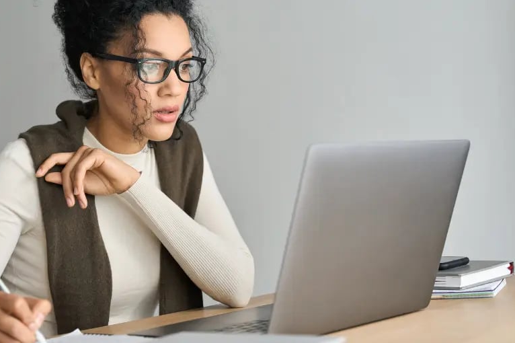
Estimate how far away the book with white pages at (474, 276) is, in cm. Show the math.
Edge pixels: (433, 284), (514, 263)
True size ~ 14.4 cm
Size in pixels = sqrt((514 - 433)**2 + (284 - 263)**2) = 84 px
Focal length ~ 810 px
Distance = focal length * true size / size in pixels = 810 * 14.4 / 84 = 138.9 cm
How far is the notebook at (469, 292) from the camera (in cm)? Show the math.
Edge pixels: (431, 298), (505, 286)
True size ~ 12.7 cm
Size in pixels = sqrt((505 - 431)**2 + (298 - 286)**2) = 75 px
Distance = focal length * true size / size in pixels = 810 * 12.7 / 75 = 137.2 cm
